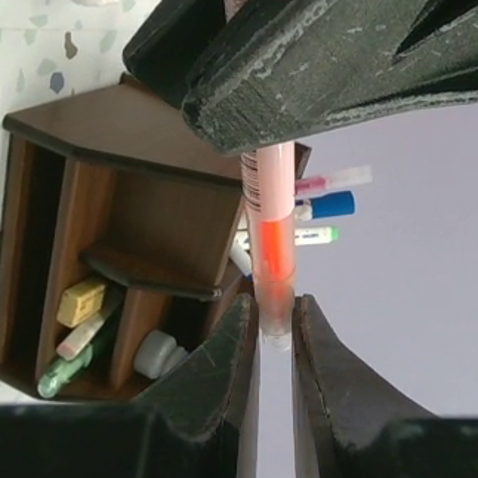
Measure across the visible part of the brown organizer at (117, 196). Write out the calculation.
Physical size ≈ 13.4 cm
Edges: (2, 232), (226, 252)
Size in the image = √((226 − 2)² + (252 − 232)²) = 225 px
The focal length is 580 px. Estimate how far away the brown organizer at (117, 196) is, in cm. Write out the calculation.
Distance = focal length × physical size ÷ size in the image = 580 × 13.4 ÷ 225 = 34.5 cm
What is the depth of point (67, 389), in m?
0.390
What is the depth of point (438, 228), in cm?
64.5
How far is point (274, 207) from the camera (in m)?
0.113
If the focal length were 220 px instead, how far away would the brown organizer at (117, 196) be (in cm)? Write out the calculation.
Distance = focal length × physical size ÷ size in the image = 220 × 13.4 ÷ 225 = 13.1 cm
